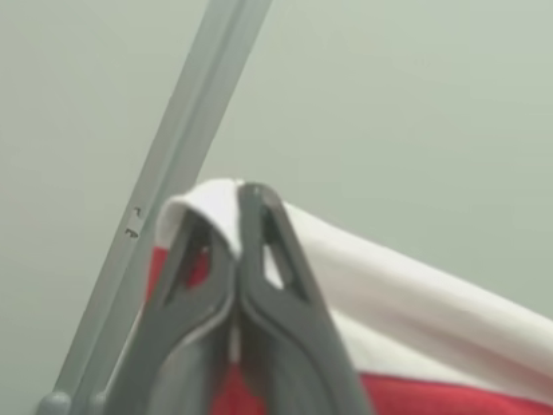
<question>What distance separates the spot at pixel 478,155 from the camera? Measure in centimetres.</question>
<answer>That's 94.1 cm.</answer>
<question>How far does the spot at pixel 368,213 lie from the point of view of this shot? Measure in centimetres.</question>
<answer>Roughly 89.1 cm from the viewpoint.</answer>
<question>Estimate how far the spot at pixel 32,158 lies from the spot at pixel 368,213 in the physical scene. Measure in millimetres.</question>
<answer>They're about 446 mm apart.</answer>
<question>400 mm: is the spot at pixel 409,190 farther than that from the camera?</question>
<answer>Yep.</answer>
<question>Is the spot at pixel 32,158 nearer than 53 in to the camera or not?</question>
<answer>Yep.</answer>
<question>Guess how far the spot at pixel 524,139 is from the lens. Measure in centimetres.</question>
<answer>97.0 cm from the camera.</answer>
